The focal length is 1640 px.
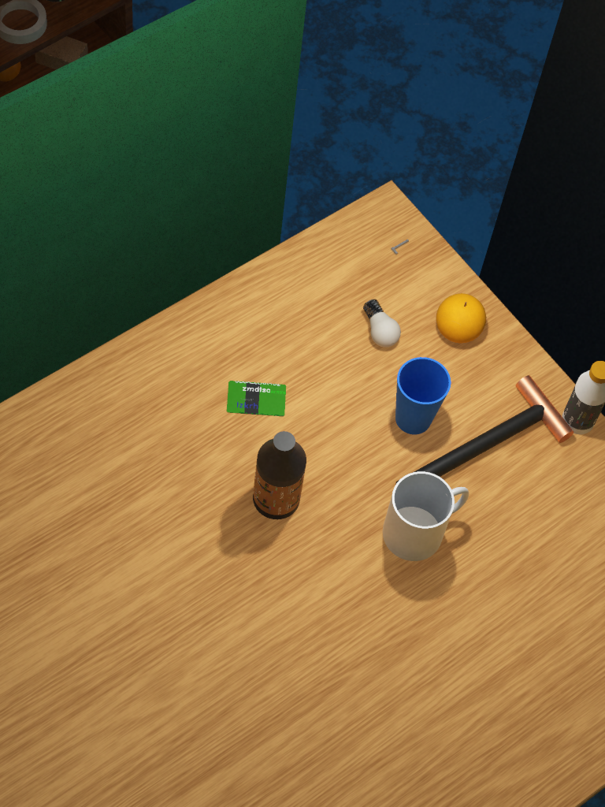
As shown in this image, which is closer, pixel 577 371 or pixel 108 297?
pixel 108 297

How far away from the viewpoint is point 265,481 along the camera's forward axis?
2251 mm

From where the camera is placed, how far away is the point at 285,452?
2.20m

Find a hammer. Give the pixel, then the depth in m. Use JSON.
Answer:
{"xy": [506, 429], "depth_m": 2.411}

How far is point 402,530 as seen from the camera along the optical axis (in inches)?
88.86

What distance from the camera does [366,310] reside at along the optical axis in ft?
8.18

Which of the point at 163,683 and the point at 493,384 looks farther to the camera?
the point at 493,384

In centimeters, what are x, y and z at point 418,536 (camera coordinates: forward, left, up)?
(225.1, -16.0, -18.2)

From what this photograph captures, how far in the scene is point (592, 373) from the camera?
7.624ft

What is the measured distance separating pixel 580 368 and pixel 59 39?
1.22 meters

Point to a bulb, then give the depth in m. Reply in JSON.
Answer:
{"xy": [381, 325], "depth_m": 2.460}

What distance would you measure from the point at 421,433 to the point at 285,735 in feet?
1.66

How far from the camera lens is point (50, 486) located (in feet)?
7.68

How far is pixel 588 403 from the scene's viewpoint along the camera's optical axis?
2365 millimetres

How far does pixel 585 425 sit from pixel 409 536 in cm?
35.0

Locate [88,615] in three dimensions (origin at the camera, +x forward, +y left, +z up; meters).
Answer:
(2.251, 0.294, -0.291)

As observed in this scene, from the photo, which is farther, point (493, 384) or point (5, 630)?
point (493, 384)

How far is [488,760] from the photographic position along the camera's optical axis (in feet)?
7.20

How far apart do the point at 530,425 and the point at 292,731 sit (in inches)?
23.14
